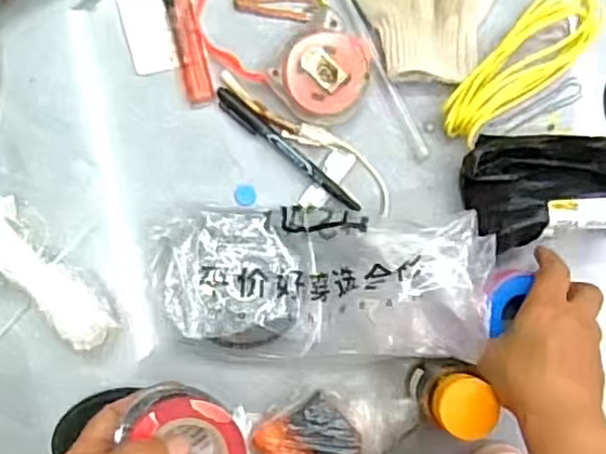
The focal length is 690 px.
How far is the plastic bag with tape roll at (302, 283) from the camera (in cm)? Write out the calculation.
Edges: (151, 277), (491, 286)
Actual size ≈ 24.6 cm
Size in pixels = sqrt((491 - 151)^2 + (286 - 277)^2) = 340 px
Distance from the camera = focal length * actual size / size in pixels = 690 * 24.6 / 340 = 49.9 cm
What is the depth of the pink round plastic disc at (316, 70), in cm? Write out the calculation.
Edges: (272, 74), (370, 74)
Actual size ≈ 7.3 cm
Size in pixels = 370 - 272 = 98 px
Distance from the camera = focal length * actual size / size in pixels = 690 * 7.3 / 98 = 51.4 cm
